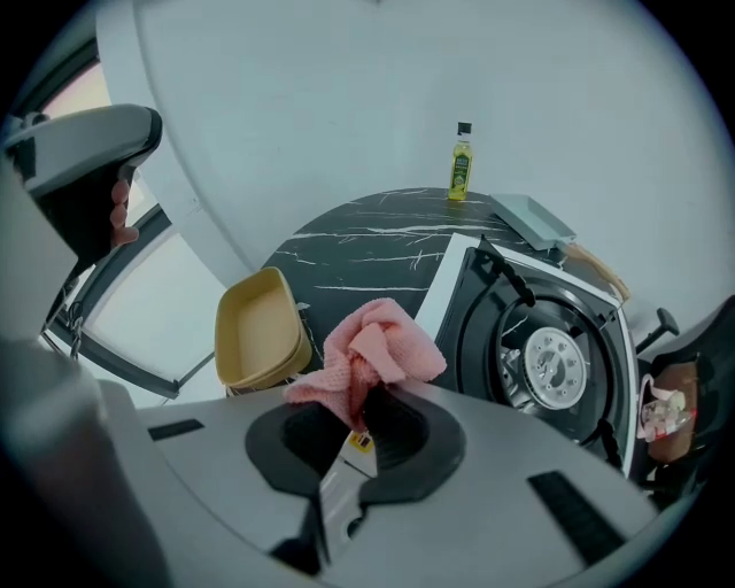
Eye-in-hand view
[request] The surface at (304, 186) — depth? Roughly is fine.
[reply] 605 millimetres
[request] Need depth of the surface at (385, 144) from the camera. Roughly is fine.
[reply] 719 millimetres
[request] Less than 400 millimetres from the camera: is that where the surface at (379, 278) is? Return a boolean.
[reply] true
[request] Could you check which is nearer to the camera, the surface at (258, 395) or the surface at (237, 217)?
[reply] the surface at (258, 395)
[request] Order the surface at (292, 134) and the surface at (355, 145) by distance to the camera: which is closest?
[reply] the surface at (292, 134)
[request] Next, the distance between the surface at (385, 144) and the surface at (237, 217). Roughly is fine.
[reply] 761 millimetres
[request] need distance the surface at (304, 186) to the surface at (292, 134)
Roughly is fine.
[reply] 199 millimetres
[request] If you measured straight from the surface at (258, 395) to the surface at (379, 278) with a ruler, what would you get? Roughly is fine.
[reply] 238 millimetres
